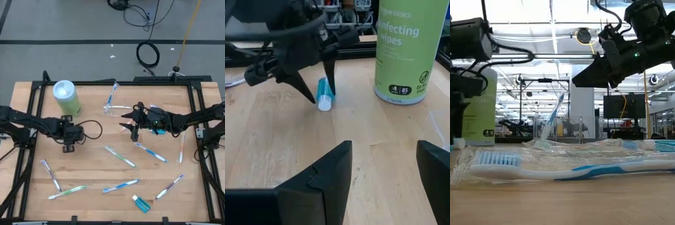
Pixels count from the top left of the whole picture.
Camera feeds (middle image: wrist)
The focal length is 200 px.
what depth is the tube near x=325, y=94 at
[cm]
36.8 centimetres.

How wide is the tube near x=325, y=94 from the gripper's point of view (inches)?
1.2 inches.

